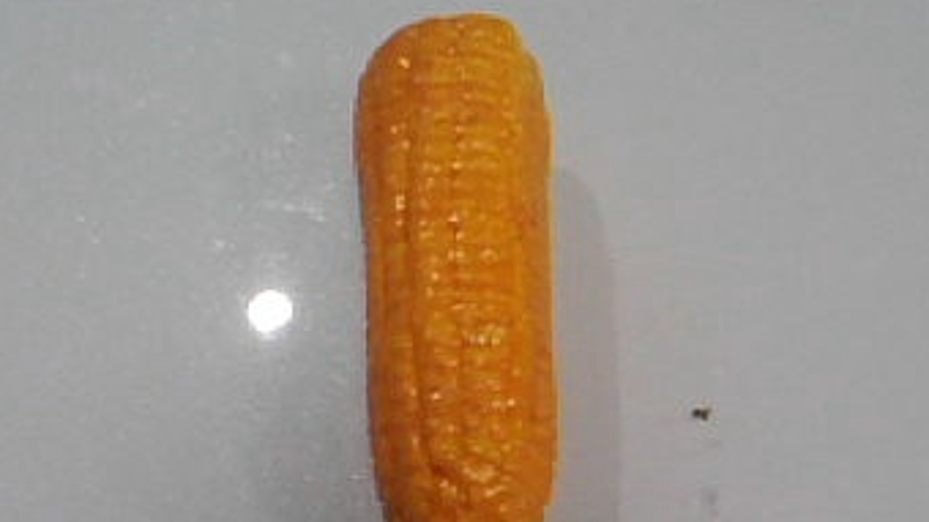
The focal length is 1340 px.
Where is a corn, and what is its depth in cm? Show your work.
Position in the image: (452, 138)
Endpoints: (370, 313), (550, 309)
Span in the image = sqrt((550 - 370)**2 + (313 - 309)**2) = 180 px
Real span ~ 3.8 cm
Depth = focal length * real span / span in the image = 1340 * 3.8 / 180 = 28.3 cm
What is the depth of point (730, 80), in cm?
34.0
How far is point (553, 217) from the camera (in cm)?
32.9
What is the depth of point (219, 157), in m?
0.350
